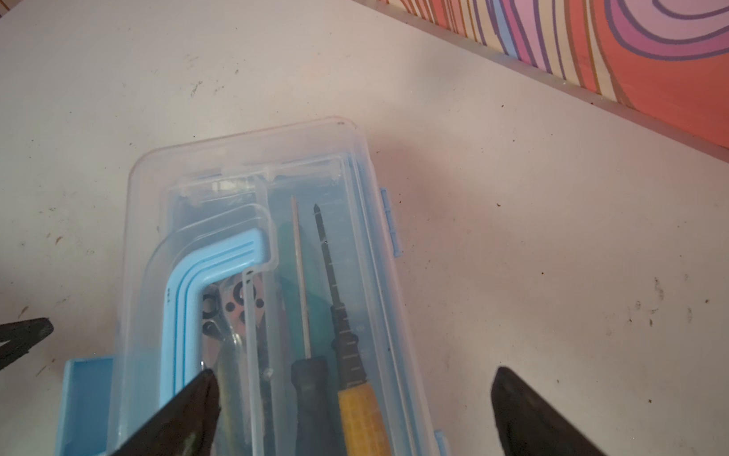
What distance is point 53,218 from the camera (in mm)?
287

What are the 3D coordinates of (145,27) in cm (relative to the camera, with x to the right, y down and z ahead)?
(-28.4, -24.4, 36.3)

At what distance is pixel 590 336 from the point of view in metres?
0.26

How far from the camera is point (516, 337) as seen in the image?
263mm

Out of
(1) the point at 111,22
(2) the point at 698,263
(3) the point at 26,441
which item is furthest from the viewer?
(1) the point at 111,22

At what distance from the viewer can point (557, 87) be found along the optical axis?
0.35m

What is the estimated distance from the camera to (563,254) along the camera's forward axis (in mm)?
284

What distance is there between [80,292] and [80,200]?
0.300 feet

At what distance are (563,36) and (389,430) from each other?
40.0cm

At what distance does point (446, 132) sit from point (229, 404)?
0.29 metres

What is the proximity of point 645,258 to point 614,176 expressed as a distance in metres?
0.08

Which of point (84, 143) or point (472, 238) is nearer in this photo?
point (472, 238)

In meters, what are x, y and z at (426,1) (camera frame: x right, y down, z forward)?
(0.078, -0.271, 0.374)

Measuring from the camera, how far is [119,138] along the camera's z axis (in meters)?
0.31

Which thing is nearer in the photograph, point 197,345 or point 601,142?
point 197,345

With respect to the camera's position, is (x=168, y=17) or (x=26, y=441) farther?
(x=168, y=17)

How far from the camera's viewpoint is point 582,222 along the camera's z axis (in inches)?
11.56

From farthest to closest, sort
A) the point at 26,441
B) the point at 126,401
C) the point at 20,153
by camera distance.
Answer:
the point at 20,153, the point at 26,441, the point at 126,401

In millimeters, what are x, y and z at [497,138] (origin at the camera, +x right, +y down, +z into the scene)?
(140, -90, 320)

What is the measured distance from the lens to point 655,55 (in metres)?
0.31

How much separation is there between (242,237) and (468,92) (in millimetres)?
296

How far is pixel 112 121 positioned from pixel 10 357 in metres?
0.24

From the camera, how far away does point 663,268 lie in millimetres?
282
